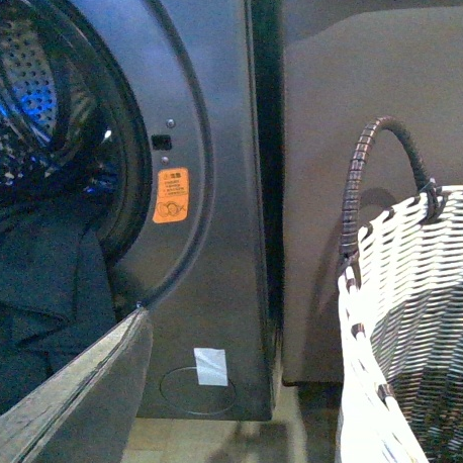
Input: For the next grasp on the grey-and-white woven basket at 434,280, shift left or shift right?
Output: To bring the tool in line with the grey-and-white woven basket at 434,280, nudge it right.
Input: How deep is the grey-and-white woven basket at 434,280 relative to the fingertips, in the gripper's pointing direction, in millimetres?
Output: Projected onto the approach axis, the distance from the fingertips to the grey-and-white woven basket at 434,280 comes to 260 millimetres.
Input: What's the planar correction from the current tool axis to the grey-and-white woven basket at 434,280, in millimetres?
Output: To line the gripper up with the grey-and-white woven basket at 434,280 in its own frame, it should move 160 millimetres to the right and 191 millimetres down.
